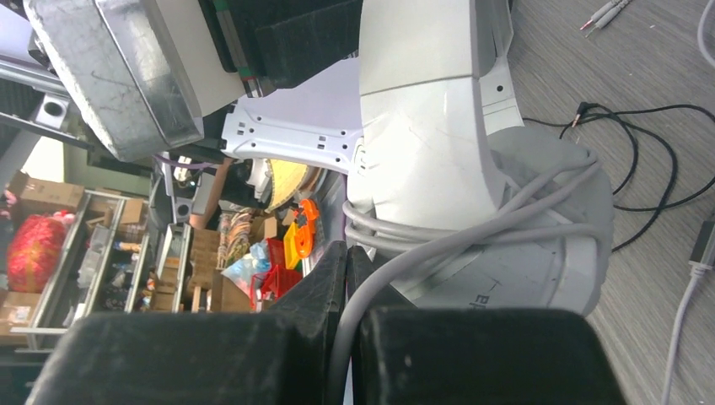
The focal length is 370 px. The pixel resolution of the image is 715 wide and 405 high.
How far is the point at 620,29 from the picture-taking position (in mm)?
369

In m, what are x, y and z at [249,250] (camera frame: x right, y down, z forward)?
(-0.980, 0.407, 3.443)

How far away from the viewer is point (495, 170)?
0.121 meters

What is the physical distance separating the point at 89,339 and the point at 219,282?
3603 mm

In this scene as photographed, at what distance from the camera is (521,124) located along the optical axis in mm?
249

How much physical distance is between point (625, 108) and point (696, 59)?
59 mm

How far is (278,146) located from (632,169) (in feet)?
1.211

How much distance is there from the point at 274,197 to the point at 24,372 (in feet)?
10.457

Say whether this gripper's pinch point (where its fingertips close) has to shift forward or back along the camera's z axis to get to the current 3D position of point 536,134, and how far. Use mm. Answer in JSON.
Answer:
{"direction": "forward", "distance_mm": 60}

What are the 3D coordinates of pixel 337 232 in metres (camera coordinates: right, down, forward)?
(-0.035, 0.059, 0.843)

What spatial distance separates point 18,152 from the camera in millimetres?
3511

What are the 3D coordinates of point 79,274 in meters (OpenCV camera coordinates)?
(-2.411, 0.596, 3.182)

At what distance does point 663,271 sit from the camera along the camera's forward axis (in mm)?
299

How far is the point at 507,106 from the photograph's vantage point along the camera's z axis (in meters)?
0.255

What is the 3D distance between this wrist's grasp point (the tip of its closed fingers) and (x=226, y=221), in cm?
408.8

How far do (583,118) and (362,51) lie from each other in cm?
35.5

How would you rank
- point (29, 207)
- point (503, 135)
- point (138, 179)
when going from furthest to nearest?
point (138, 179) → point (29, 207) → point (503, 135)

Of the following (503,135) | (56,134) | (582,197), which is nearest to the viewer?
(582,197)

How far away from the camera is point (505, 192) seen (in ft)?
0.413

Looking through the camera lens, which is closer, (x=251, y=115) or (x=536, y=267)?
(x=536, y=267)

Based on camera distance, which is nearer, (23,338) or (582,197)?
(582,197)

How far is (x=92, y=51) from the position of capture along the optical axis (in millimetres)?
83

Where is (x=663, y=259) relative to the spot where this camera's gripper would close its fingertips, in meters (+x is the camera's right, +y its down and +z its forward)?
(0.262, 0.026, 0.152)

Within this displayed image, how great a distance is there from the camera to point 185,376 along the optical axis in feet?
0.101

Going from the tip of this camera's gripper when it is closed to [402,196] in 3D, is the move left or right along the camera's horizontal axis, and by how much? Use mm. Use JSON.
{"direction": "right", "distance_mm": 20}

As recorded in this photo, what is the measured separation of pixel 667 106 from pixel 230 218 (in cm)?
393.0

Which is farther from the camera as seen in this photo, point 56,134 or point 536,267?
point 56,134
